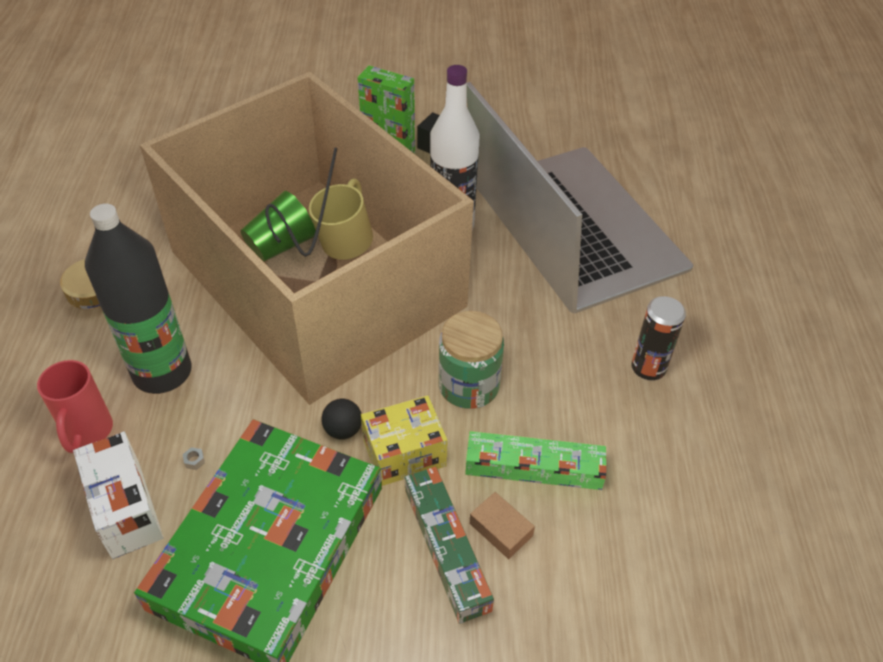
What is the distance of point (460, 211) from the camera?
1219 mm

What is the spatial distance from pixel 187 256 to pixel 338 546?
571 mm

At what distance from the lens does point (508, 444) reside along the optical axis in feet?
3.88

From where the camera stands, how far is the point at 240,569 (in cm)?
104.4

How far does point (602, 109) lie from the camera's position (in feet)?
5.68

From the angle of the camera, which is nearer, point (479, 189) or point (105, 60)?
point (479, 189)

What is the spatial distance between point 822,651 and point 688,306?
1.807 ft

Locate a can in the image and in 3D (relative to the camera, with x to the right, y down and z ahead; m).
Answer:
[658,338], at (0.301, 0.010, 1.225)

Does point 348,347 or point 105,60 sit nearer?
point 348,347

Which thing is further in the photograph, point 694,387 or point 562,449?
point 694,387

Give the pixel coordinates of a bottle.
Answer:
(136, 303)

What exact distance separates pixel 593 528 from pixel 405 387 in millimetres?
336

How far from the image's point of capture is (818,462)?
121.6cm

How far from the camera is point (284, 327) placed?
1173 millimetres

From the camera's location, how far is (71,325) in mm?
1355

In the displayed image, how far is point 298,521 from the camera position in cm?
108.6

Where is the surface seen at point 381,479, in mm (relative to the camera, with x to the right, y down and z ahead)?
(-79, 196, 1160)

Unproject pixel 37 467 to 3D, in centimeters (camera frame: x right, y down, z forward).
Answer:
(-54.6, 18.5, 119.2)

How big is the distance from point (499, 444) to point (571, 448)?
9.6 centimetres
